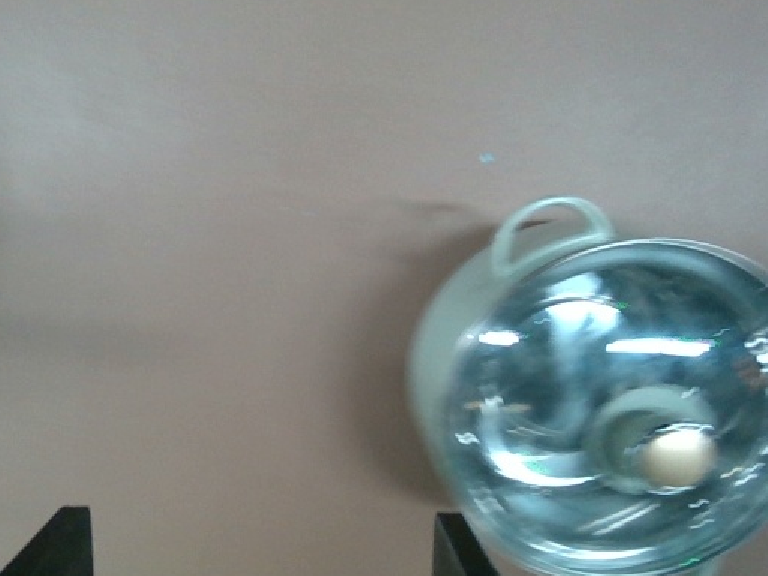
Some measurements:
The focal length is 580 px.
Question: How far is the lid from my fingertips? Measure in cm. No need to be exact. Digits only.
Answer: 26

